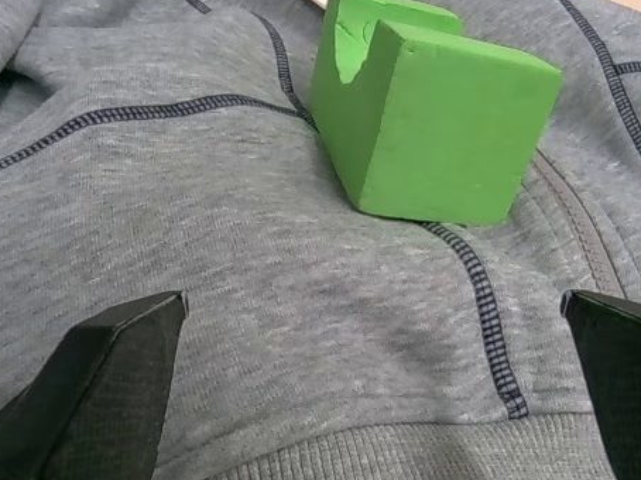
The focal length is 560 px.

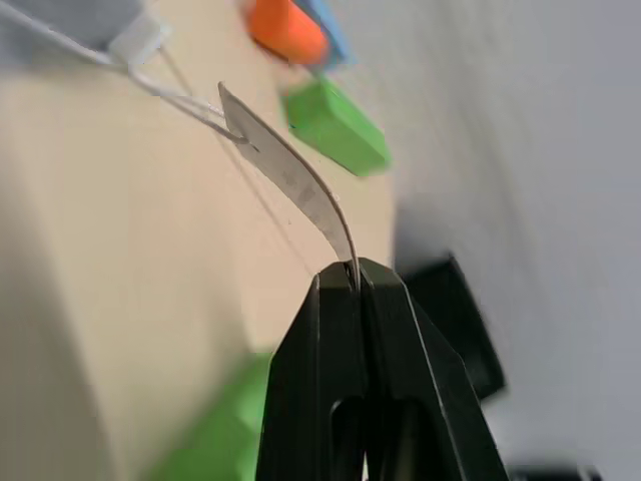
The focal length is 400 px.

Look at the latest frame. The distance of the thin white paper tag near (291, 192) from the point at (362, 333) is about 39 mm.
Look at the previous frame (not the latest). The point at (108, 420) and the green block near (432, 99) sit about 106 mm from each other.
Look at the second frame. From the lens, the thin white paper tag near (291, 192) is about 92 mm away.
